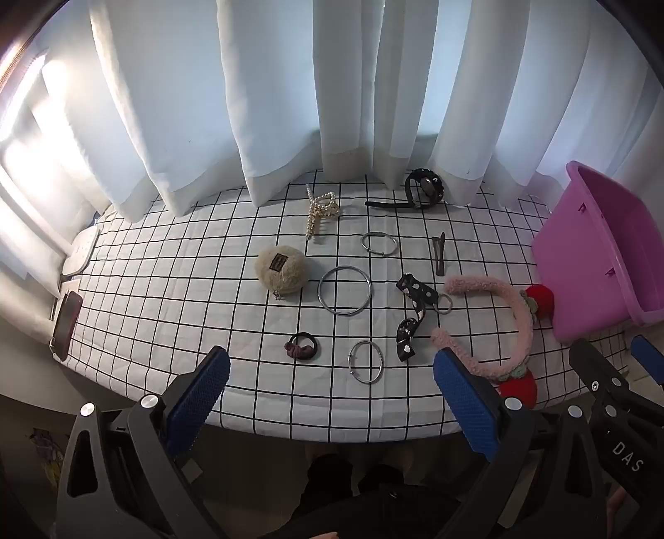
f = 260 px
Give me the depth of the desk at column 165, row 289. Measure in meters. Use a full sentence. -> Along the camera's viewing axis, the desk at column 165, row 289 is 0.358 meters out.
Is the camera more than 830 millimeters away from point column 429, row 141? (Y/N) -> N
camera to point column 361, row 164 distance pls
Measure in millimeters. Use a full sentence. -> Seen from the camera, point column 361, row 164 lies at a depth of 414 millimeters.
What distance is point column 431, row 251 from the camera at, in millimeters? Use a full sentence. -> The range from the camera to point column 431, row 251 is 365 millimeters.
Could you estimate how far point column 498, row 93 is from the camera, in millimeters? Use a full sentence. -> From the viewpoint of this photo, point column 498, row 93 is 204 millimeters away.
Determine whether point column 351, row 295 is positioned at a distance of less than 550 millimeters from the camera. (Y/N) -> Y
